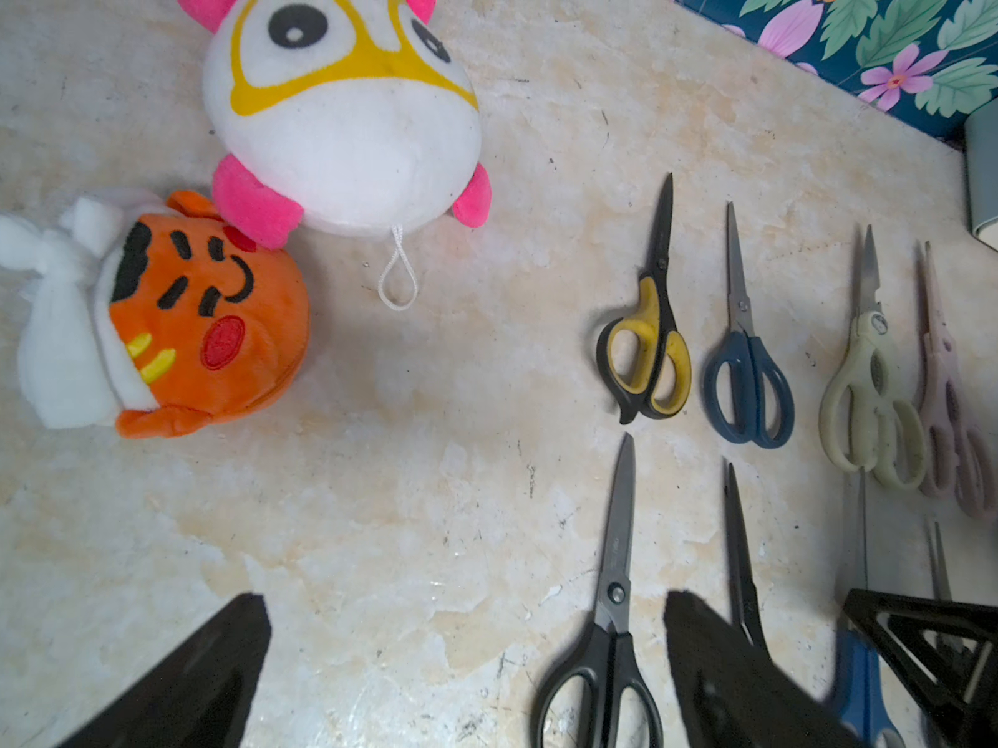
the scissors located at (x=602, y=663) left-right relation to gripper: right
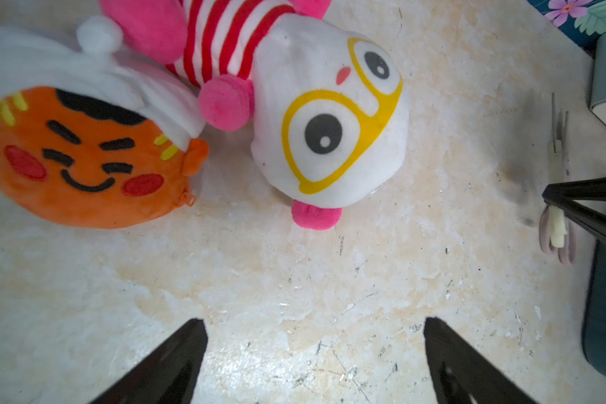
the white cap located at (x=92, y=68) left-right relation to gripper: left
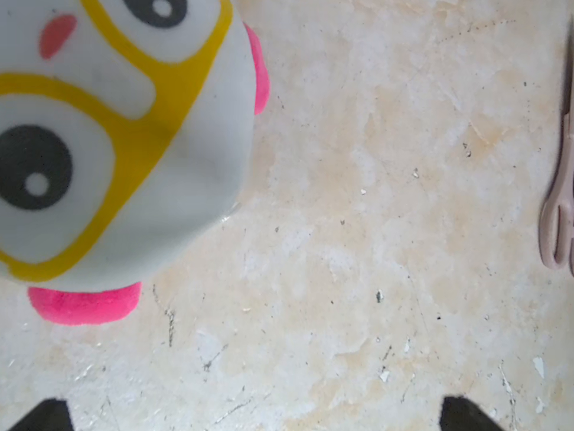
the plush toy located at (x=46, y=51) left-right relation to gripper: left
